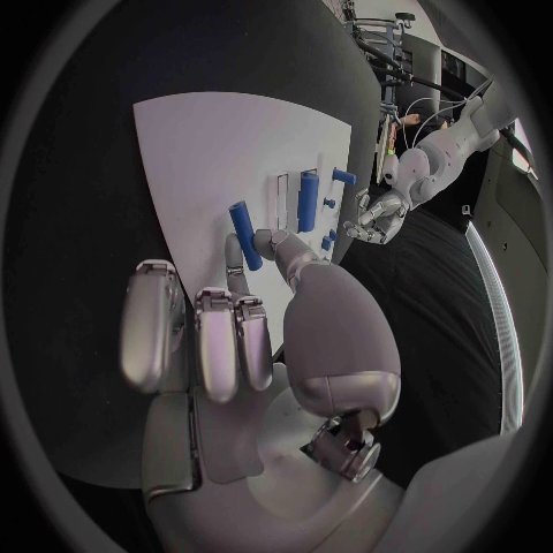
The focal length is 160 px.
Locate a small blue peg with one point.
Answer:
(245, 220)

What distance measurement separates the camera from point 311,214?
19.2 centimetres

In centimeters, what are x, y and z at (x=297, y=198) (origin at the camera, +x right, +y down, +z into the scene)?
(3.1, -7.7, 18.1)

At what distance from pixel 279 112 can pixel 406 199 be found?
35.8 cm

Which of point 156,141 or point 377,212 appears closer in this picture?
point 156,141

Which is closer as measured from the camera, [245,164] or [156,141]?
[156,141]

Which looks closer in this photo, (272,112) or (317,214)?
(272,112)

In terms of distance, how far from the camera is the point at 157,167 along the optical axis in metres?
0.075

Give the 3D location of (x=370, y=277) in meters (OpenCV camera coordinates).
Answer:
(0.672, 0.005, 0.950)

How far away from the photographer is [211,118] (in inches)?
3.46

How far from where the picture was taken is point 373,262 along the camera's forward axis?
103.2 centimetres

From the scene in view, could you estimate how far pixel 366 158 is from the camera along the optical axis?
1.490 ft

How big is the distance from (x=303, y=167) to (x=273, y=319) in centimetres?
20.9

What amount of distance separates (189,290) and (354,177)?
285 mm

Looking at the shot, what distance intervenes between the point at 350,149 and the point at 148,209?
16.62 inches

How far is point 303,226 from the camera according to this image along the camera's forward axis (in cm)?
19.9

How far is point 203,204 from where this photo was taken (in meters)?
0.112

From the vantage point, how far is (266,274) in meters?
0.215
